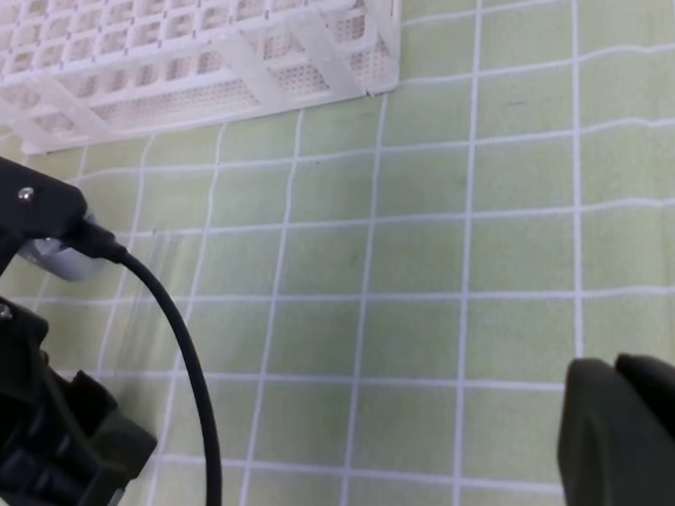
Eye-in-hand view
(1) Estimate depth: pixel 214,140. (in millimetres) Tell me briefly.
Solution: About 412 mm from the camera.
(2) Estimate depth: pixel 285,247. (in millimetres) Tell me briefly.
Solution: About 367 mm from the camera.
(3) Estimate depth: pixel 611,292. (in millimetres) Tell me briefly.
Solution: About 297 mm from the camera.
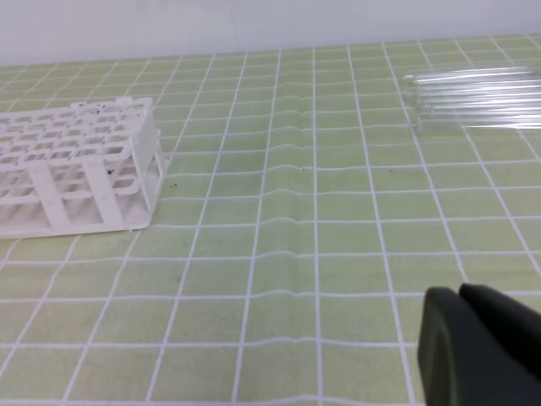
(4) Estimate depth: pixel 13,77. (in millimetres) Tell me briefly.
Solution: About 723 mm from the camera.
(5) Estimate depth: pixel 358,244. (in millimetres) Tell me briefly.
Solution: About 373 mm from the camera.
(6) Estimate depth: pixel 188,102. (in millimetres) Tell me briefly.
Solution: About 608 mm from the camera.
